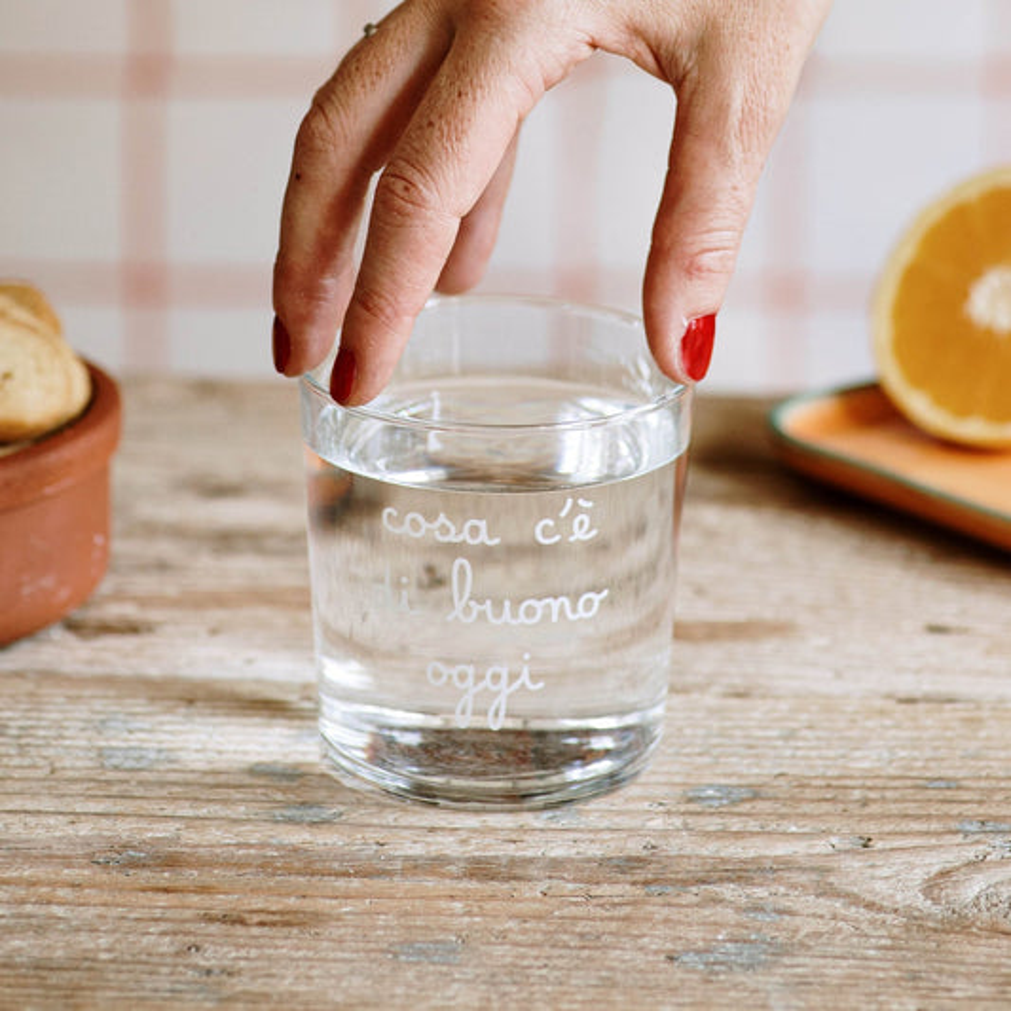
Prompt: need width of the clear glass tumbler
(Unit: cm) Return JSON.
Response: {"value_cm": 7.9}

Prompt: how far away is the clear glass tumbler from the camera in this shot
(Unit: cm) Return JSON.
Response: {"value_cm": 43.4}

